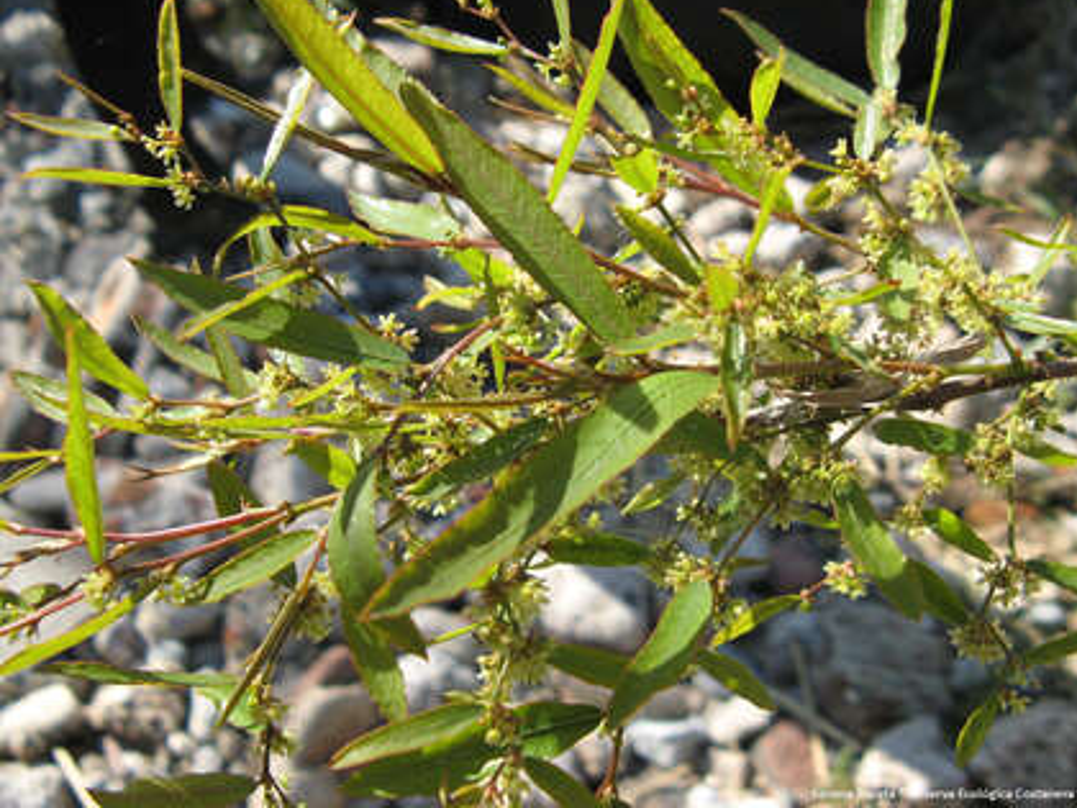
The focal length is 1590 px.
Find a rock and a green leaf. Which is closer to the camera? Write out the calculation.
Rock: at (860, 663), depth ≈ 54.6 cm
Green leaf: at (544, 488), depth ≈ 24.7 cm
Comparison: 24.7 < 54.6
Closer: green leaf
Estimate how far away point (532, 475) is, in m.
0.248
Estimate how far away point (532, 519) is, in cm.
24.4
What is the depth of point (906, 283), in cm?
28.1
